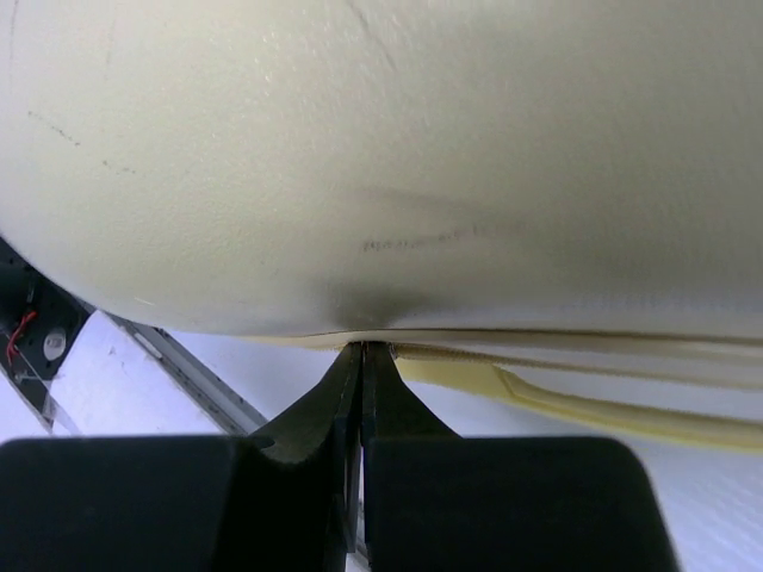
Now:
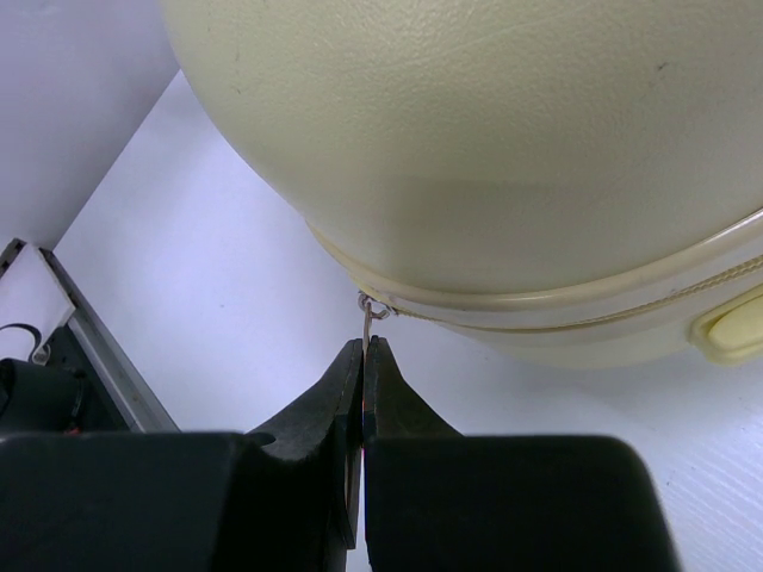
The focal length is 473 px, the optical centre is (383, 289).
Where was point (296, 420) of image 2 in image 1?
on the gripper
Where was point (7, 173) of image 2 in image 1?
out of view
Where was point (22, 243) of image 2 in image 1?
out of view
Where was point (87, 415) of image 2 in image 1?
[36, 305]
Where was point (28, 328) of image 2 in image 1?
out of view
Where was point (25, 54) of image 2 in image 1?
out of view
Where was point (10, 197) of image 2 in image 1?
out of view
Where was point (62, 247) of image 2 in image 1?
out of view
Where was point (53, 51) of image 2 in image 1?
out of view
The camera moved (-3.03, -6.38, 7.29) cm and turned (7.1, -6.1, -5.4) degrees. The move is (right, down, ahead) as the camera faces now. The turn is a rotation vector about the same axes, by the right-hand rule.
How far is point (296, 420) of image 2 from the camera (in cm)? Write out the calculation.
In image 1: it moves with the camera, so can't triangulate
Estimated depth ≈ 8.5 cm
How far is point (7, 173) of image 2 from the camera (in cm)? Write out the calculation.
In image 1: out of view, so can't triangulate
Estimated depth ≈ 55.2 cm
